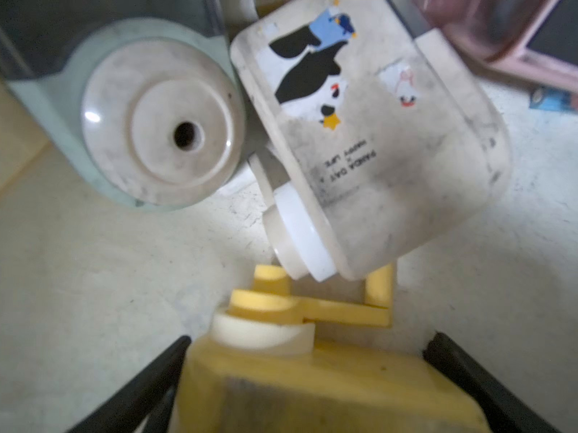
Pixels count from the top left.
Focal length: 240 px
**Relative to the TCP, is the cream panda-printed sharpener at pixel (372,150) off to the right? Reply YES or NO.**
YES

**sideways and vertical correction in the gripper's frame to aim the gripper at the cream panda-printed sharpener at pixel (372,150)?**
1.6 cm right, 7.2 cm up

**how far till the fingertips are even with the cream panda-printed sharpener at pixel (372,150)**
around 0.8 cm

